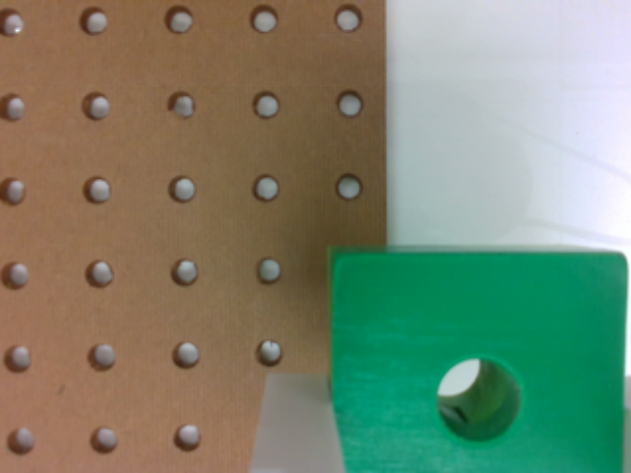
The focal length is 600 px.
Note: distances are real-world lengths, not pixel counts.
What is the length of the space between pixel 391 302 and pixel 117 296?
4.10 inches

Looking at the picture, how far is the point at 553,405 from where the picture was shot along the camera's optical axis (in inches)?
4.44

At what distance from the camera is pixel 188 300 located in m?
0.185

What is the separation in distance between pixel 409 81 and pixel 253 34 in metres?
0.049

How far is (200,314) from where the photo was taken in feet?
0.609

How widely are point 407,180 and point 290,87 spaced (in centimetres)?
4.5

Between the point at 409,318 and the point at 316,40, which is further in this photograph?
the point at 316,40

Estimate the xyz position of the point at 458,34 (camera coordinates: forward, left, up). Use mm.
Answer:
(184, -43, 61)

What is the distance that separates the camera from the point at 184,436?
0.614 feet

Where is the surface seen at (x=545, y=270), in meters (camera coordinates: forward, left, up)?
(0.112, -0.042, -0.007)

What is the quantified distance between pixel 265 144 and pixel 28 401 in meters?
0.106

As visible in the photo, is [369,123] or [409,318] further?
[369,123]

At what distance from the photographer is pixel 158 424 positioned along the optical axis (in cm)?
18.7

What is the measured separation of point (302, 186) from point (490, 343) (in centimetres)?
8.8

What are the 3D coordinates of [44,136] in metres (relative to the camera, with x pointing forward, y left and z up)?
(0.183, 0.082, 0.030)

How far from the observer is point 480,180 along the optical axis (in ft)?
0.612

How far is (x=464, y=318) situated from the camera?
0.369ft

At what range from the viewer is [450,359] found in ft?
0.371

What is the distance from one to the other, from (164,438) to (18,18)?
13.5 centimetres

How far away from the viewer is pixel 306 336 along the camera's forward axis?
0.612 ft
